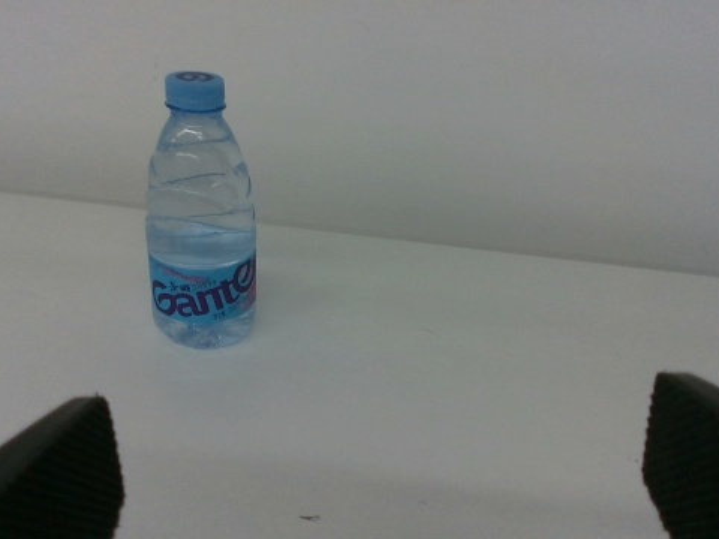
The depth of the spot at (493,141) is 0.61 metres.
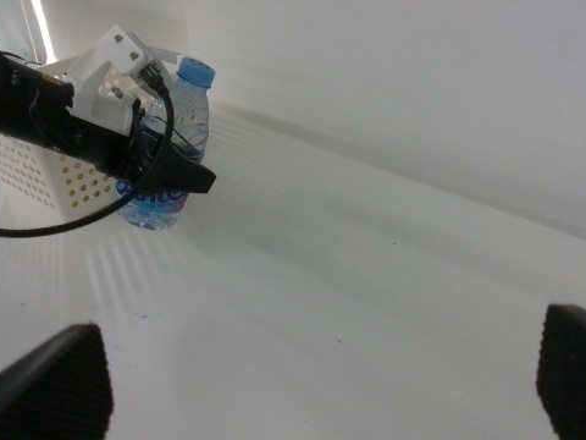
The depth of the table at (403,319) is 0.54 metres.
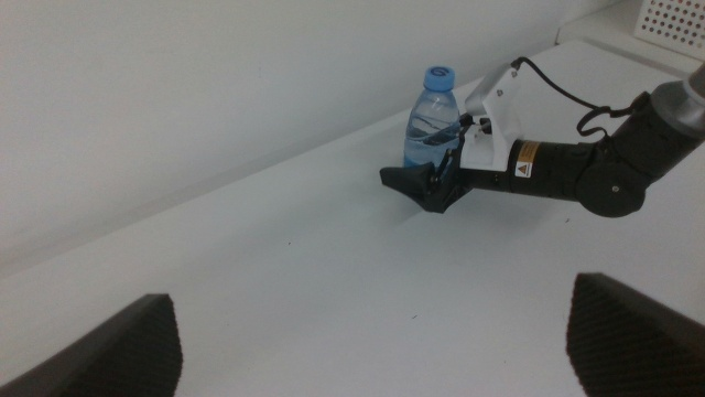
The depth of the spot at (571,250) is 0.56 metres.
